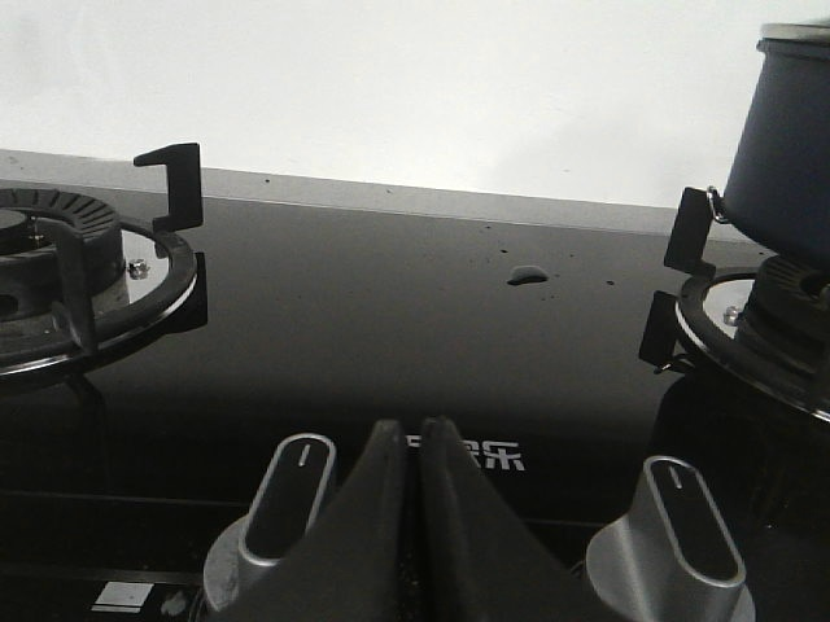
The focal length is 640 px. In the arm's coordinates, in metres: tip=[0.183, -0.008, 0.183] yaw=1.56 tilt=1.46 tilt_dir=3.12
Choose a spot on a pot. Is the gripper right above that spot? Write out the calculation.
Pot: pixel (791, 143)
Spot straight below the gripper: below the picture
Error right in the picture ≈ 0.158 m
Error up in the picture ≈ 0.179 m
Picture right, in the arm's axes = (cos(yaw), sin(yaw)) = (cos(1.56), sin(1.56)) = (0.011, 1.000)
Picture up, in the arm's axes = (-sin(yaw), cos(yaw)) = (-1.000, 0.011)
Move = error right × picture right + error up × picture up = 0.158 × (0.011, 1.000) + 0.179 × (-1.000, 0.011) = (-0.177, 0.160) m
New position = tip + move = (0.183, -0.008) + (-0.177, 0.160) = (0.006, 0.152) m
Length of the move = √((-0.177)² + 0.160²) = 0.239 m
Lined up (within 0.02 m)? 0.239 ≥ 0.02, so no
